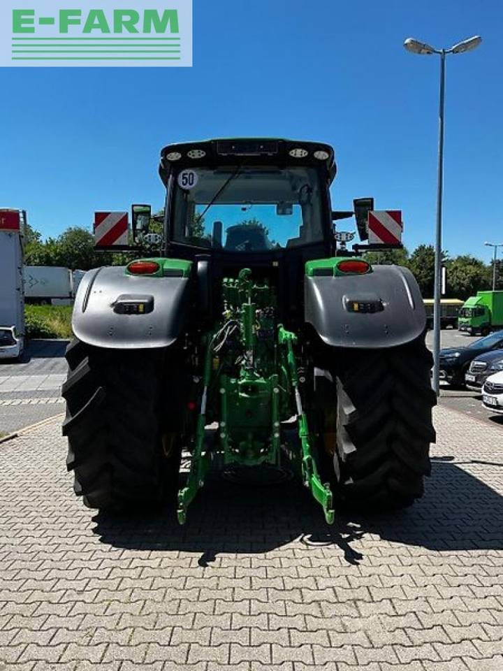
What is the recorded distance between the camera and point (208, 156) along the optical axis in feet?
15.5

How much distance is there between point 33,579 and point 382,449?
2.23 m

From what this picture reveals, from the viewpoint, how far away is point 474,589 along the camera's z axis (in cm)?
313

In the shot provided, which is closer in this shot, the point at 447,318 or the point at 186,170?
the point at 186,170

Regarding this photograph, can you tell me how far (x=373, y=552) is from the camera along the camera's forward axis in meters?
3.60

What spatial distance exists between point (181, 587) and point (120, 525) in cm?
105

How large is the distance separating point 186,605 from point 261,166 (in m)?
3.37

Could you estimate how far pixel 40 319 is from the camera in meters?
27.5

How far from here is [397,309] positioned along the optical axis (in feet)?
12.6

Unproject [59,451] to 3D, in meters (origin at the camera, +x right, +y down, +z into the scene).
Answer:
(-2.16, 1.30, 6.58)

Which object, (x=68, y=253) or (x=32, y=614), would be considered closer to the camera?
(x=32, y=614)

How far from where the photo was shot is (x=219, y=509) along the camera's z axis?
4.39 m

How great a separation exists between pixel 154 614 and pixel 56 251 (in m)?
62.5

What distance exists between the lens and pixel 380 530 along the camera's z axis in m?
3.94

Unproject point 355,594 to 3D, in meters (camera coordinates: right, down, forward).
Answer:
(0.55, 1.36, 3.07)

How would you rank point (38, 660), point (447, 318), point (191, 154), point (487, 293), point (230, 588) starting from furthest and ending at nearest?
point (447, 318), point (487, 293), point (191, 154), point (230, 588), point (38, 660)

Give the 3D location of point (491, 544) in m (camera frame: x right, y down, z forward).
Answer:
(1.54, 1.34, 3.75)

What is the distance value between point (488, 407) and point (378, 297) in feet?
22.0

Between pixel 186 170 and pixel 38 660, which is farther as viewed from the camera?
pixel 186 170

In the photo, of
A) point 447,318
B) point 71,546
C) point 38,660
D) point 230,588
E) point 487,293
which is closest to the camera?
point 38,660

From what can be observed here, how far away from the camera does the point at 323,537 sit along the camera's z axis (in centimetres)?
384

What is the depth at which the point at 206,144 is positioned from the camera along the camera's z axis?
15.3ft

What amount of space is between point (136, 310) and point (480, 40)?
11.9 m
